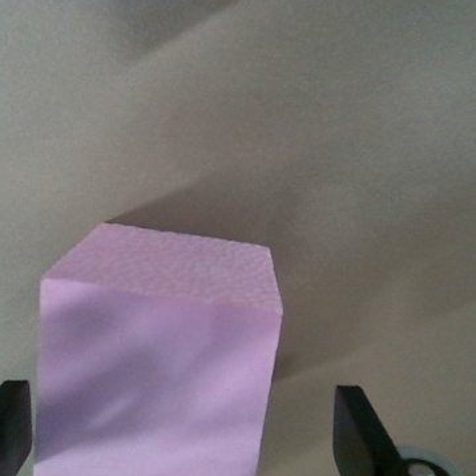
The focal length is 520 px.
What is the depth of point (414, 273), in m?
0.193
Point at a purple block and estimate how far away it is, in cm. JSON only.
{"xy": [162, 322], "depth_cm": 12.2}
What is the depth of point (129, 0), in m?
0.157
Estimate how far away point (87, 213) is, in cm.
17.9
